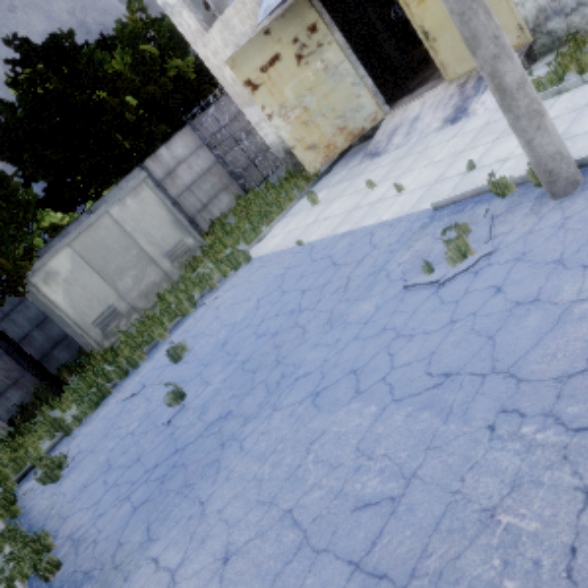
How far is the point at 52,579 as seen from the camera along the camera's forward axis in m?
9.75

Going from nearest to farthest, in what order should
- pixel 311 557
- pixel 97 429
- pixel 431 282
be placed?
pixel 311 557 < pixel 431 282 < pixel 97 429

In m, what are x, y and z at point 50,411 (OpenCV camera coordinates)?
(-7.56, 3.90, 20.76)

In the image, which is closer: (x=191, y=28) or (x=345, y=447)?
(x=345, y=447)

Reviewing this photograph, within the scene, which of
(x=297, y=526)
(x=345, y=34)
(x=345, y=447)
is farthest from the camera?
(x=345, y=34)

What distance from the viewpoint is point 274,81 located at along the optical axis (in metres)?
19.1

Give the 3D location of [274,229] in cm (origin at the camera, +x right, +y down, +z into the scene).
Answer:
(-46, -181, 1970)

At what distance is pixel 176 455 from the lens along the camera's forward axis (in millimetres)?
10396

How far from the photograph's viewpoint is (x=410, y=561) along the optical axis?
4.87 m

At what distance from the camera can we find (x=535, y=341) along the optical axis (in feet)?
20.1

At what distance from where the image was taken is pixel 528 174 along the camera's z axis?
8905 millimetres

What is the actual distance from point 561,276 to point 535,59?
969 centimetres

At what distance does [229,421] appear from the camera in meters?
9.98

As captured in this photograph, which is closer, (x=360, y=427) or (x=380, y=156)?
(x=360, y=427)

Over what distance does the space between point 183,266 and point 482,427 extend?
1824cm

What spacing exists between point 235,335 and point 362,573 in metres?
8.74

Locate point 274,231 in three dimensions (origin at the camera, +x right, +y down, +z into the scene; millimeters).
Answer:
(-452, -1730, 19467)

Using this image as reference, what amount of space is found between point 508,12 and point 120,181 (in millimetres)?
17012

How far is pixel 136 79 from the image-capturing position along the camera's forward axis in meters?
29.8

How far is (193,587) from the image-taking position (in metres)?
6.84

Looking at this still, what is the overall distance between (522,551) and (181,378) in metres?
10.3

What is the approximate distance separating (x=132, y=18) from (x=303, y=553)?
31.4m

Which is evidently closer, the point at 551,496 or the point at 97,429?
the point at 551,496
